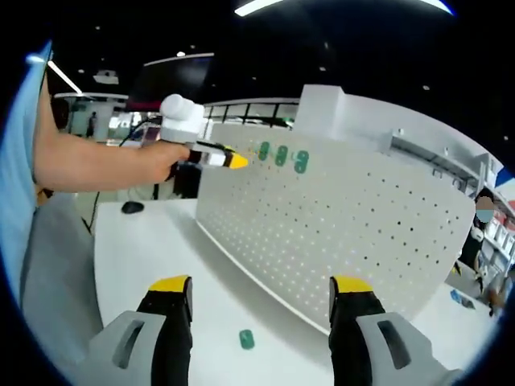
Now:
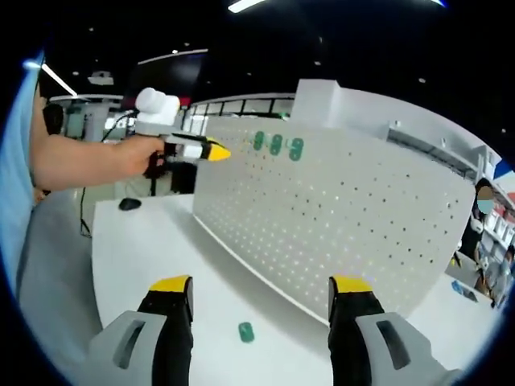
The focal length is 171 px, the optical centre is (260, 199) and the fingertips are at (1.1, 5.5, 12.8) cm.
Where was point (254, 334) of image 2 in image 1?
[255, 341]
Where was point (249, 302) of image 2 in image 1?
[250, 311]
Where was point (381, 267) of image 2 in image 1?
[381, 280]
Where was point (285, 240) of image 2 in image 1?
[287, 250]
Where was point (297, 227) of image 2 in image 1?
[300, 239]
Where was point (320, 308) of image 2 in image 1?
[320, 317]
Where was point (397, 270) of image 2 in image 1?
[396, 283]
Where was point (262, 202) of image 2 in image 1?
[266, 212]
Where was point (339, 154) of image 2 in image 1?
[343, 167]
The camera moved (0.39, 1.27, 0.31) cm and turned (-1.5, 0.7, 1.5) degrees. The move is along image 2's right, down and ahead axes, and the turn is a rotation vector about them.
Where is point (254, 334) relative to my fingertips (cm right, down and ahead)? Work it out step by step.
Same point in image 1: (255, 341)
Lens distortion: too large to triangulate
Estimated depth ~ 23.9 cm
Right of the camera ~ -1.0 cm
Down from the camera ~ 24.6 cm
Offset = (right, down, depth) - fingertips = (-1.0, 24.6, 23.9) - (1.1, 5.5, 12.8) = (-2.1, 19.1, 11.1) cm
Would closing now pinch that exact spot? no
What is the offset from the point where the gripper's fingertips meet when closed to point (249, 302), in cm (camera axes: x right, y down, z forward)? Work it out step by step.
Same point in image 1: (250, 311)
Lens distortion: too large to triangulate
Estimated depth ~ 31.4 cm
Right of the camera ~ -2.4 cm
Down from the camera ~ 22.0 cm
Offset = (right, down, depth) - fingertips = (-2.4, 22.0, 31.4) - (1.1, 5.5, 12.8) = (-3.5, 16.5, 18.6) cm
Would closing now pinch that exact spot? no
